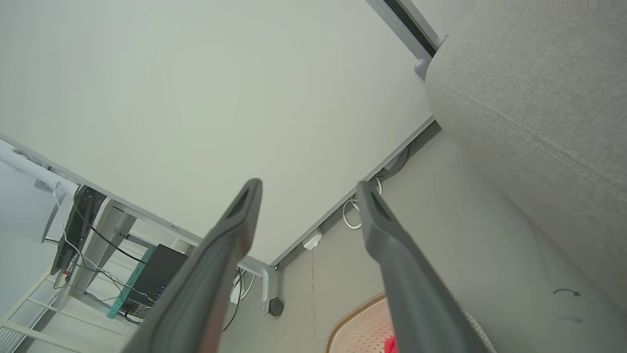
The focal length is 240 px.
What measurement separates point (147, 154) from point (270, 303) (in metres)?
0.690

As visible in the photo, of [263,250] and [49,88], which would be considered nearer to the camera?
[49,88]

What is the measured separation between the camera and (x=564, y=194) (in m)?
0.182

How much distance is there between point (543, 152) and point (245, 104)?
0.648 metres

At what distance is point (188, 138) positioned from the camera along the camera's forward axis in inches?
28.39

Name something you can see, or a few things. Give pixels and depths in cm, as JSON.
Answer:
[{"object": "basket", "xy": [357, 328], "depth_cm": 48.8}, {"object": "seat", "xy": [529, 88], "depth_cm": 21.3}]

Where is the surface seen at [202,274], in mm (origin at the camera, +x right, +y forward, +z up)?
(-30, 64, -27)

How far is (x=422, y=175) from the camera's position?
740mm

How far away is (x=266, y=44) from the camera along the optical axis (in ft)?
1.990

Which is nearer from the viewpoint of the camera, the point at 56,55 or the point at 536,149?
the point at 536,149

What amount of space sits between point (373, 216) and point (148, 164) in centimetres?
87.0

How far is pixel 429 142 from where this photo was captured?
2.609ft

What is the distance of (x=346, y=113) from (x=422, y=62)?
0.246 meters

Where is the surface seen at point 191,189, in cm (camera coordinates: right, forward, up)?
(-41.3, 81.6, -4.8)

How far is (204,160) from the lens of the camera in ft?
2.505

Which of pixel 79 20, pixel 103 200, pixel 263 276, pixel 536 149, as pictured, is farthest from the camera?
pixel 263 276

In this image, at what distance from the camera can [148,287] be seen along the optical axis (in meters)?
1.583

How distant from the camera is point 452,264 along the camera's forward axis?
523 mm
